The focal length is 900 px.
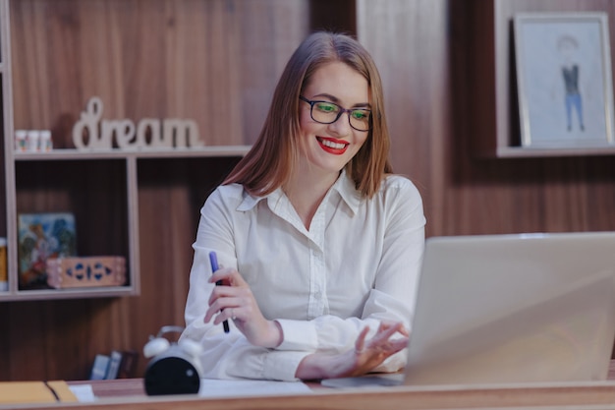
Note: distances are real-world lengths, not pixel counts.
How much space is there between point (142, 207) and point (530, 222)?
4.70 feet

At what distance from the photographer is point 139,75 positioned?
125 inches

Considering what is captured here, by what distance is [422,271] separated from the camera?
4.07ft

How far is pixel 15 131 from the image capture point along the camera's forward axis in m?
3.06

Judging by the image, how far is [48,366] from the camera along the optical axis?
10.4ft

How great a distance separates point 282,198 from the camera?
1.96m

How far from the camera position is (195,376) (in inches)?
49.1

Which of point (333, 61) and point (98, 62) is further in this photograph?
point (98, 62)

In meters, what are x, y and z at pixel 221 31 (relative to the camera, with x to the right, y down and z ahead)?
(-0.31, -0.62, 3.21)

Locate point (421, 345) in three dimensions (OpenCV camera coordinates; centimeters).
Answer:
(16, 20, 127)

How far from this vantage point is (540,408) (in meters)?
1.23

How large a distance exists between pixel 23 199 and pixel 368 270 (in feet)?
5.39

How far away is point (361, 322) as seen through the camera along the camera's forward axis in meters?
1.73

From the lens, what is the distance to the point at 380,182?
199cm

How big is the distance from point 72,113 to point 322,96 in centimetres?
149

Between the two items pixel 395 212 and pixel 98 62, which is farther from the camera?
pixel 98 62

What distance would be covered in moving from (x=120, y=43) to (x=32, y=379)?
3.98 feet

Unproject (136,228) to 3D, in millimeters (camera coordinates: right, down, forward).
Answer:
(-568, 78, 2977)

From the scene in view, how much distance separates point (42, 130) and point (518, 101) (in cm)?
168

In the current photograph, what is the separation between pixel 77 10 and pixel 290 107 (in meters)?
1.51
